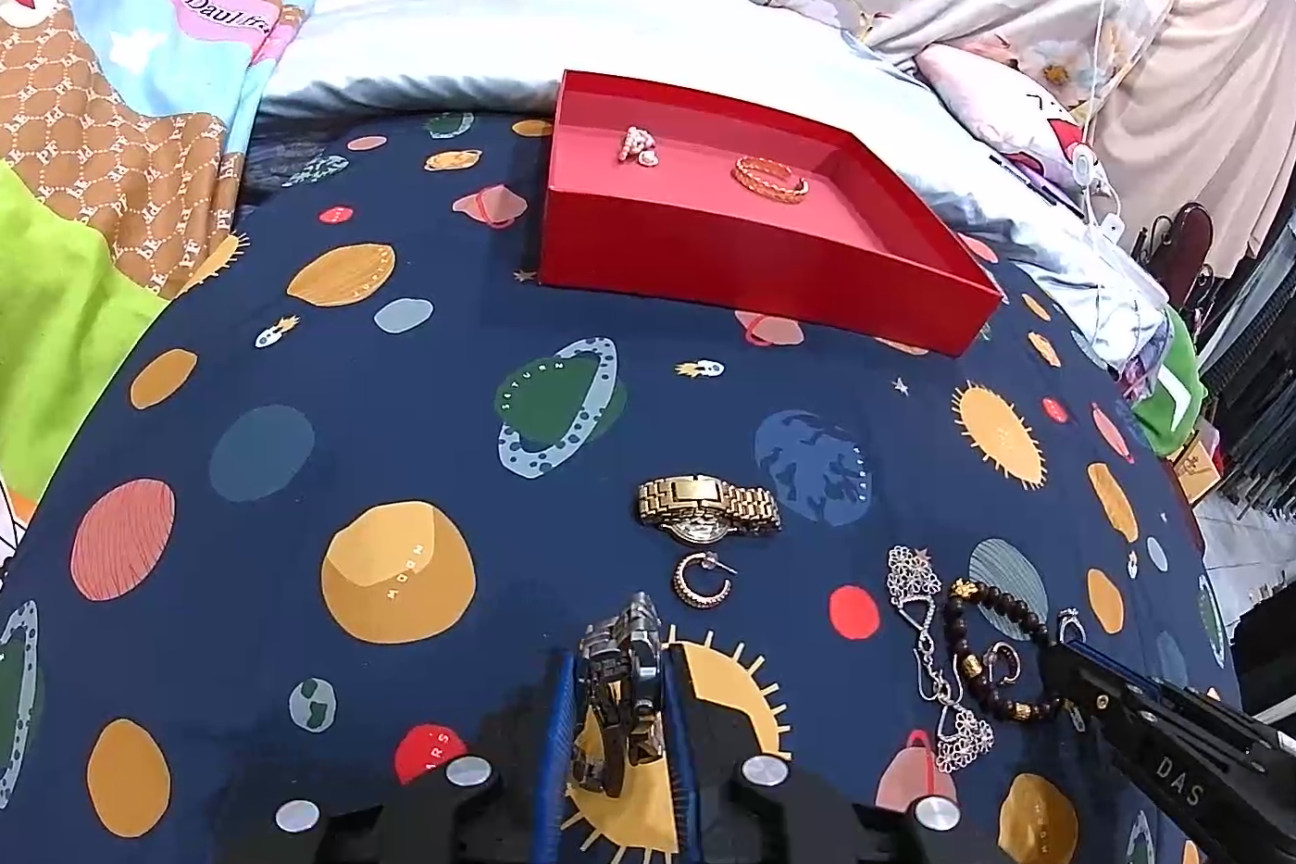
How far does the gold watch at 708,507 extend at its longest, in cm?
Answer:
4.8 cm
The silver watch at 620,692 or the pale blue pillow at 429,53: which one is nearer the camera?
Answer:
the silver watch
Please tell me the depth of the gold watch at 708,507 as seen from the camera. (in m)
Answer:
0.176 m
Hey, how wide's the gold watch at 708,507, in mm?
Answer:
23 mm
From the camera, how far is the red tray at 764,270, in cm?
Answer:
23.4 cm
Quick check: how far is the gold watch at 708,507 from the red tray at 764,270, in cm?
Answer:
12.7 cm
